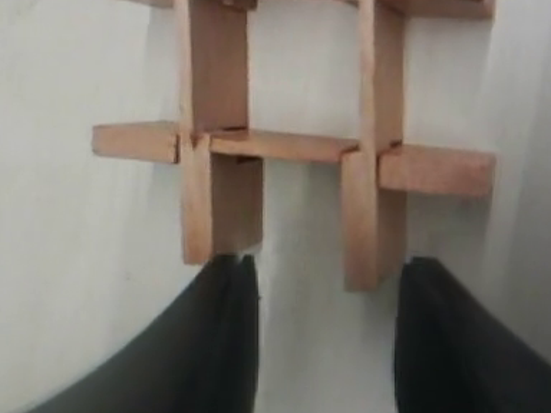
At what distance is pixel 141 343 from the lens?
88 mm

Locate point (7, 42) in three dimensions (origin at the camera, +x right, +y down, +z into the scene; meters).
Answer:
(-0.064, -0.040, 0.175)

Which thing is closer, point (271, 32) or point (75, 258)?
point (271, 32)

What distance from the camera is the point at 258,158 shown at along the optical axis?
0.152 m

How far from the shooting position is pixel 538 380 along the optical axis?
7.8 centimetres

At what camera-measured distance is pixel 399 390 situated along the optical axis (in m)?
0.113

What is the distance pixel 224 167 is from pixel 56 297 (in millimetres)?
66

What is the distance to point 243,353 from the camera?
0.109m

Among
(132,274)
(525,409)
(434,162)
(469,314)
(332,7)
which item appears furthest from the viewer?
(132,274)

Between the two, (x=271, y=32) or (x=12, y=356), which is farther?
(x=12, y=356)

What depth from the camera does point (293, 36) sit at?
148 millimetres

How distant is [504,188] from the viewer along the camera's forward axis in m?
0.135

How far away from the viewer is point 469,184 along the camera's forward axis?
11.6 centimetres

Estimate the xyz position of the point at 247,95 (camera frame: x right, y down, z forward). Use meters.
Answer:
(-0.006, -0.024, 0.153)

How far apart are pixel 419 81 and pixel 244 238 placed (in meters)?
0.048

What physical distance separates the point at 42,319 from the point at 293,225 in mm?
70

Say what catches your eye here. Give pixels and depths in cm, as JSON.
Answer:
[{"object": "wooden lattice puzzle", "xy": [292, 72], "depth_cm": 14.9}]

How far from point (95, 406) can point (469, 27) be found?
0.324 feet
